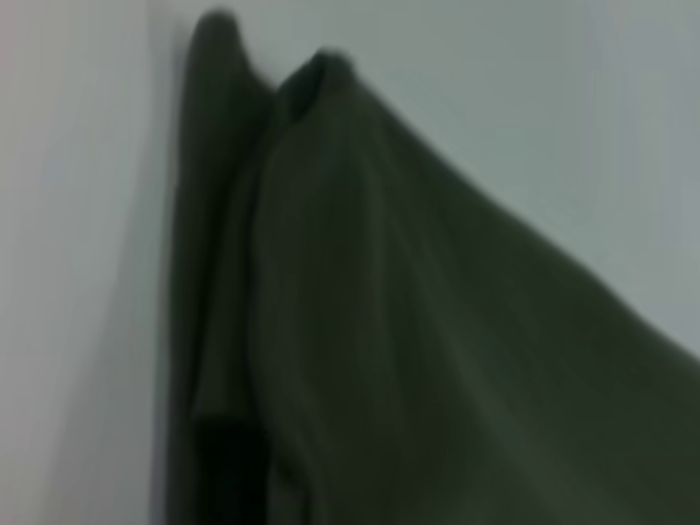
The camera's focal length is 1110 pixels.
Pixel (582,181) appears at a camera distance of 54 cm.
Measured from the camera, pixel (106,279) is 27 cm away.
The estimated depth of pixel (392,239) from the camera is 30 cm.
